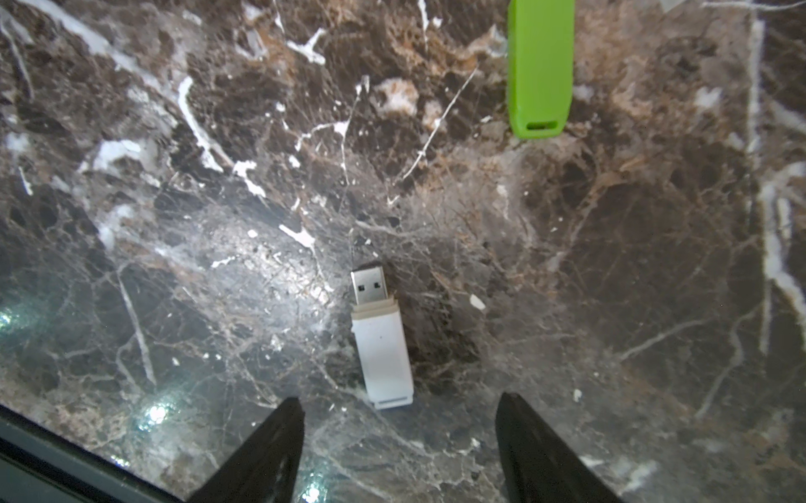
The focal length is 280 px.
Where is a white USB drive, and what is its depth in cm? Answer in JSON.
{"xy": [376, 311], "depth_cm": 10.5}
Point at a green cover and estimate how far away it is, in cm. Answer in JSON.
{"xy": [541, 19], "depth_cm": 8.9}
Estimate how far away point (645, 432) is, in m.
0.119
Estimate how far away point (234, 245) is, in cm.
11.0
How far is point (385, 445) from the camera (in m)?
0.122
